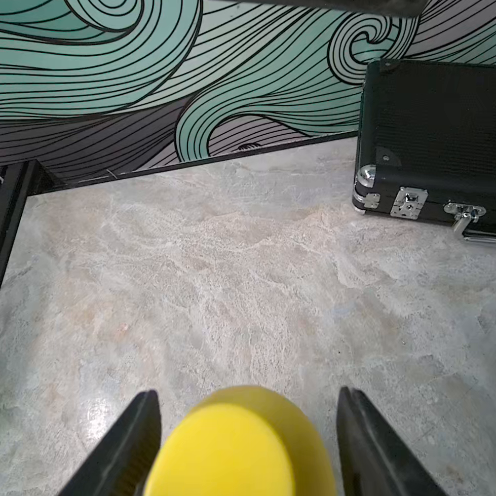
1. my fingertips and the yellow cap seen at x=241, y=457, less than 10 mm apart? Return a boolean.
False
